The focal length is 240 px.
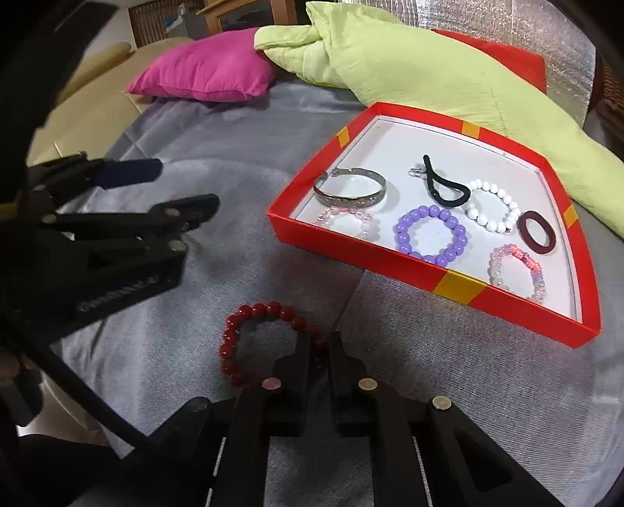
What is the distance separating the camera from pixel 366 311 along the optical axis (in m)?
0.14

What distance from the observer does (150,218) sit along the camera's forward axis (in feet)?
0.28

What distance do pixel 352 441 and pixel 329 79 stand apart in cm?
47.0

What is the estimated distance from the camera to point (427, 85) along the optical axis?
0.757ft

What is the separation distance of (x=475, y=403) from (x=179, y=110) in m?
0.67

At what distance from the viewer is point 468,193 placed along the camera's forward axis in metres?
0.16

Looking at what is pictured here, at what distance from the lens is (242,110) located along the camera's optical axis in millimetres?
416

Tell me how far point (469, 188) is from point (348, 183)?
0.385ft

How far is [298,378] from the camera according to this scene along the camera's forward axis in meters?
0.09

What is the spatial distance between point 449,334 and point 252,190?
0.21 m

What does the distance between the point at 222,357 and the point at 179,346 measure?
1.53 inches

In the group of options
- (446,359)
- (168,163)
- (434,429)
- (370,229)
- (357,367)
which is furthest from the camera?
(168,163)

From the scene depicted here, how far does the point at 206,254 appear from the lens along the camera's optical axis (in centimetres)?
18.0

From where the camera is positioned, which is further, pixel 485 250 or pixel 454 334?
pixel 485 250

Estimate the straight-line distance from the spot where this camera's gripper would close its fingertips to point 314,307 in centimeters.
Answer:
2.4

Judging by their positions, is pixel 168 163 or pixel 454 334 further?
pixel 168 163

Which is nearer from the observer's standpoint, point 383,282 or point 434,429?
point 434,429

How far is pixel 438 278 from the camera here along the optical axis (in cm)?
12.6

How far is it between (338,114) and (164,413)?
426 millimetres

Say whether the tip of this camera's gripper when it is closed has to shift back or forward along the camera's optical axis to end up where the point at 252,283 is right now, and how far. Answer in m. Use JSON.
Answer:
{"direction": "forward", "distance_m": 0.032}

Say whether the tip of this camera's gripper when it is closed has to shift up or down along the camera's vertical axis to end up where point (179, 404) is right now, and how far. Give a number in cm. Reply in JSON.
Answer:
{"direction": "down", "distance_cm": 4.6}

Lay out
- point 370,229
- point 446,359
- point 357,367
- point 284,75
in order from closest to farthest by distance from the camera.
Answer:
point 357,367, point 446,359, point 370,229, point 284,75

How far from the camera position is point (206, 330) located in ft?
0.47

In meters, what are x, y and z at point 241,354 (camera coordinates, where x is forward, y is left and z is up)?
(0.134, 0.045, -0.048)

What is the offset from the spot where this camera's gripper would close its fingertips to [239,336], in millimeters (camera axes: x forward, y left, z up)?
(11, 49, -2)

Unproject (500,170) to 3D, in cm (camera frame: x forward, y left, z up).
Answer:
(20.4, -22.2, 12.6)

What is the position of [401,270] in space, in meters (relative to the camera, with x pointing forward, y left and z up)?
(0.139, -0.051, 0.003)
